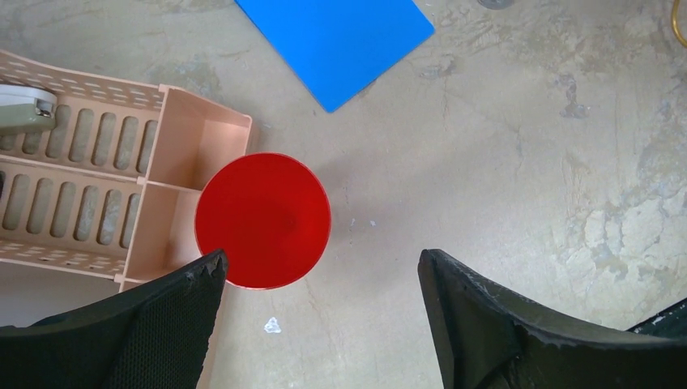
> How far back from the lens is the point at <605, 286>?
0.387 m.
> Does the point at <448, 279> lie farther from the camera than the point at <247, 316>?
No.
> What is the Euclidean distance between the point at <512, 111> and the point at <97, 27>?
0.474 m.
